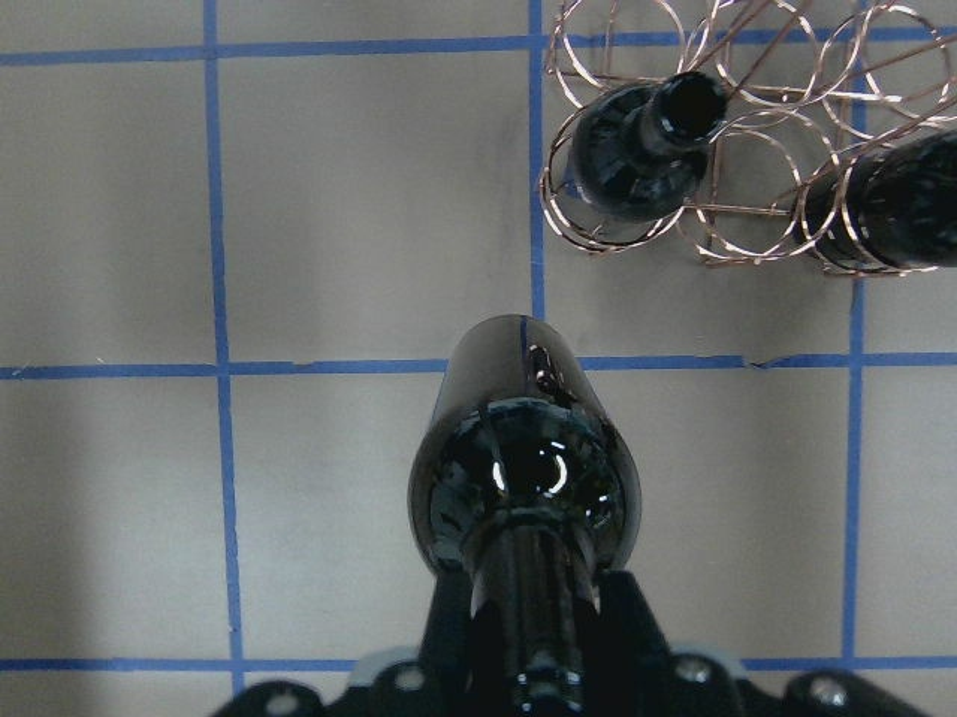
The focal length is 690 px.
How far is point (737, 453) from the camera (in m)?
0.53
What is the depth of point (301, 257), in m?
0.52
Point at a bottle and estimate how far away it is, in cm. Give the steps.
Position in the image: (902, 190)
Edge pixels: (886, 151), (886, 268)
Size in the image = 268 - 151 = 117 px
Real size ≈ 6.6 cm
Depth = focal length * real size / size in the image = 690 * 6.6 / 117 = 38.9 cm
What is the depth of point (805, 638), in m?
0.54
